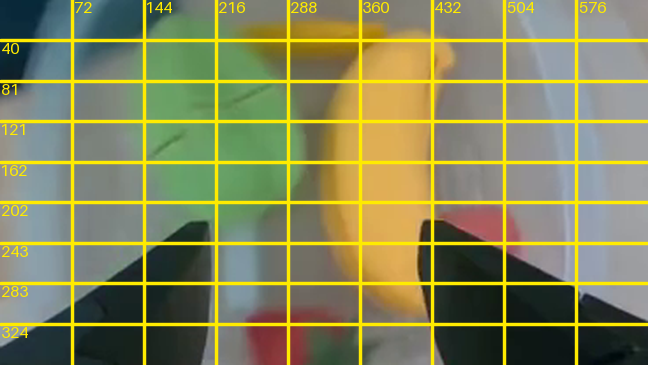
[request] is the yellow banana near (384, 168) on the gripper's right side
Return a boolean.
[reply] True
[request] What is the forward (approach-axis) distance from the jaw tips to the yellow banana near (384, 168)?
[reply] 2.8 inches more.
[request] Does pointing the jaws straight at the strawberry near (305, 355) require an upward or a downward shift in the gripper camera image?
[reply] Down.
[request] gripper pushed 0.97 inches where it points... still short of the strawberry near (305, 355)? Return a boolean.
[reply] True
